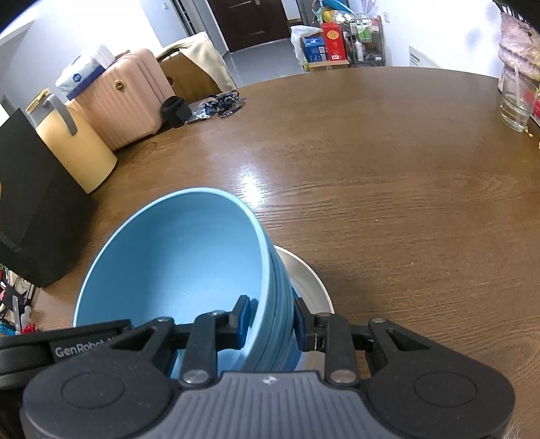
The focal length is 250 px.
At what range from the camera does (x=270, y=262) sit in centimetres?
11.0

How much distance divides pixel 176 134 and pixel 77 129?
0.266 m

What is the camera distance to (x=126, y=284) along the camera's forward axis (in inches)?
6.45

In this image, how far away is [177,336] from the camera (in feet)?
0.287

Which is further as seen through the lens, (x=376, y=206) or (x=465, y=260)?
(x=376, y=206)

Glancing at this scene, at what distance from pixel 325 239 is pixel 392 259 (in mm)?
80

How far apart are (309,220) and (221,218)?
160mm

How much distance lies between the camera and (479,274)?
0.669ft

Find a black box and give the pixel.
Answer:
(30, 209)

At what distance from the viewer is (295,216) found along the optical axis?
0.311m

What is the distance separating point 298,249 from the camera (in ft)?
0.937

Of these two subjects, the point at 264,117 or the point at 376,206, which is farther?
the point at 264,117

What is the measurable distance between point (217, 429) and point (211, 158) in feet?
1.475

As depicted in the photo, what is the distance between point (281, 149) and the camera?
1.281ft

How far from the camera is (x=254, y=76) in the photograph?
262.3cm

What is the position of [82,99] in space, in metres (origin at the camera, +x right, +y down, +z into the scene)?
(-0.502, -0.384, 0.439)

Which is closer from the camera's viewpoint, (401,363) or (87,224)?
(401,363)

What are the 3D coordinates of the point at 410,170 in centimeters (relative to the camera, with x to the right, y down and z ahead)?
(19.3, -10.1, 29.9)
